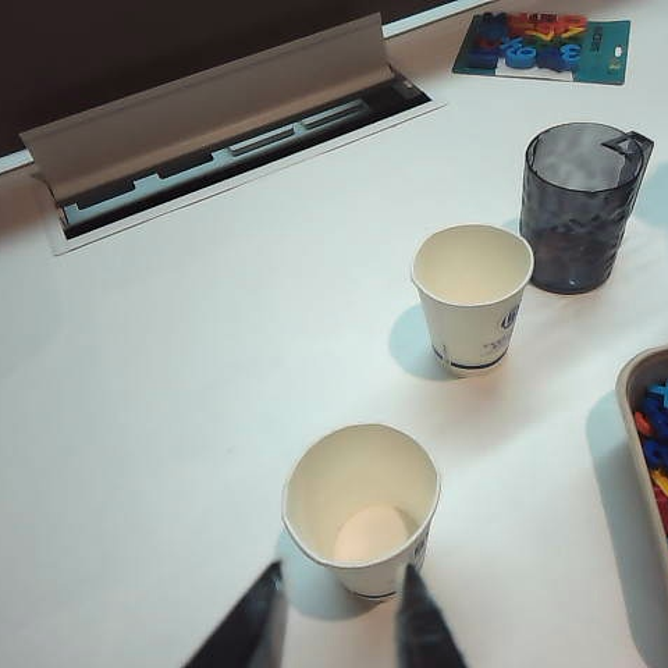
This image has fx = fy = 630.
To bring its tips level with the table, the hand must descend 265 millimetres.
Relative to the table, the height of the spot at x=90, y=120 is 47 millimetres.
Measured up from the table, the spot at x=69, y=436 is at 0 millimetres.
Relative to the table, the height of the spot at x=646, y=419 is 26 millimetres.
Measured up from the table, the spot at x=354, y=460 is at 60 millimetres.
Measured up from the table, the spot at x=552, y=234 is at 58 millimetres.
